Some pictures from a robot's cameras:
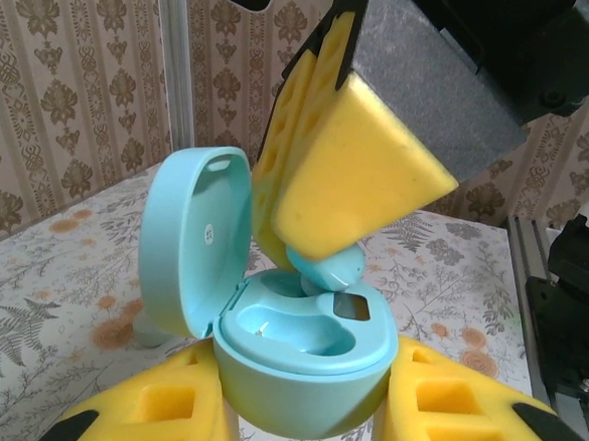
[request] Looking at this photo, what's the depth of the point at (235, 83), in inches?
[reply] 33.0 in.
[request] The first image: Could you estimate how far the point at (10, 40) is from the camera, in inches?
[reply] 21.7 in.
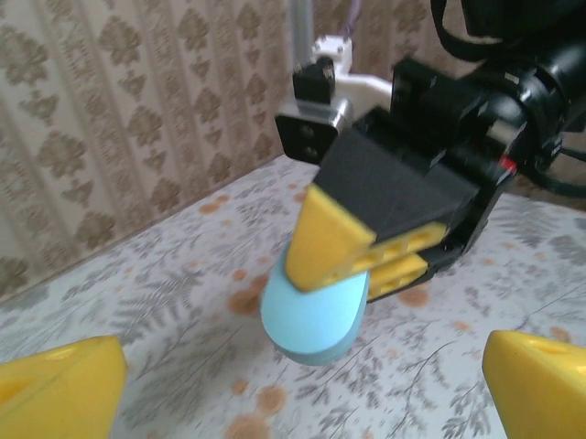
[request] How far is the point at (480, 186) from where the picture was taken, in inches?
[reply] 5.4 in.
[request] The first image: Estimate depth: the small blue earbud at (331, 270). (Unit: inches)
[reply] 3.7 in.
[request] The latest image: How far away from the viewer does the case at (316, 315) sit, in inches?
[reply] 5.3 in.
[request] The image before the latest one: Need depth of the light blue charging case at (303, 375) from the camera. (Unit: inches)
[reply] 2.6 in.
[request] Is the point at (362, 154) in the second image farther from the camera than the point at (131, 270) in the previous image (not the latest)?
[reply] No.
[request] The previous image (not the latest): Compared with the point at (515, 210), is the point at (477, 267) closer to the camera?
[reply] Yes.
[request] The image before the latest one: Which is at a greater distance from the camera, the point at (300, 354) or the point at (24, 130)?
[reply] The point at (24, 130).
